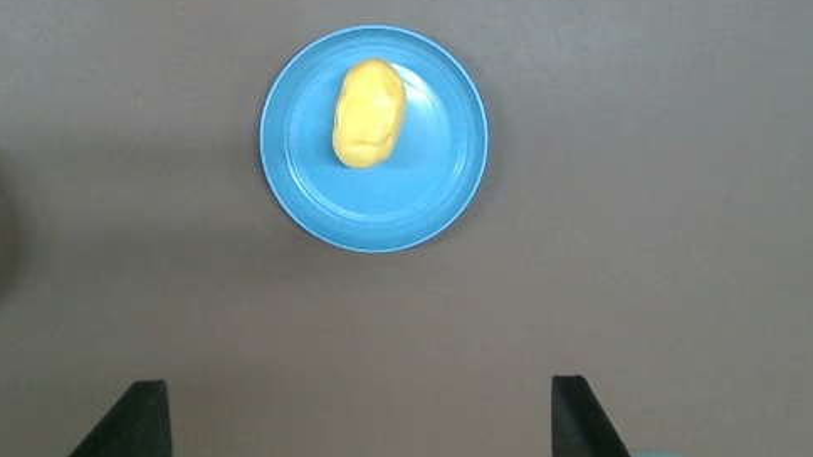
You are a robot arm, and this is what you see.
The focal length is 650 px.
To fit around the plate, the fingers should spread 7.8 inches.
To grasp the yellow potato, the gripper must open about 2.2 inches.
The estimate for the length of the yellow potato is 3.6 inches.
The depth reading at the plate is 23.1 inches.
